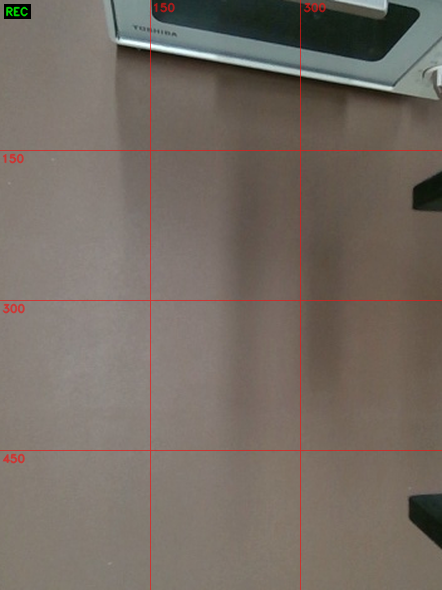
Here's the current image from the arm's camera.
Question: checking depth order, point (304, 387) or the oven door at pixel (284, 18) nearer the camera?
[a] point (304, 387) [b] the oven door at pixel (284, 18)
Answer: [b] the oven door at pixel (284, 18)

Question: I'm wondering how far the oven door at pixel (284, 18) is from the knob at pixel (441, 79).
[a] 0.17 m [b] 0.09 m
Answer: [a] 0.17 m

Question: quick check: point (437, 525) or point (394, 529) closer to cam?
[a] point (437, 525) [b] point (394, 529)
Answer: [a] point (437, 525)

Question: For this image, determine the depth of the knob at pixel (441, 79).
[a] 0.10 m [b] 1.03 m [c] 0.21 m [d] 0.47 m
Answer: [d] 0.47 m

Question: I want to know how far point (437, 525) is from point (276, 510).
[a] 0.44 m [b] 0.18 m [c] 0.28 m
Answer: [a] 0.44 m

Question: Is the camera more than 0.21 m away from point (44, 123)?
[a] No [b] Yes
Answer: [b] Yes

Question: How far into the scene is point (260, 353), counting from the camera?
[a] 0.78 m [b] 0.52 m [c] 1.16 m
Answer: [b] 0.52 m

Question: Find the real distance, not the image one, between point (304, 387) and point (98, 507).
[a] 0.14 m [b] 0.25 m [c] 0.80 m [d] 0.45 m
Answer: [b] 0.25 m

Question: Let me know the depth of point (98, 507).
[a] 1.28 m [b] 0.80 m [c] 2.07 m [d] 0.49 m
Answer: [d] 0.49 m

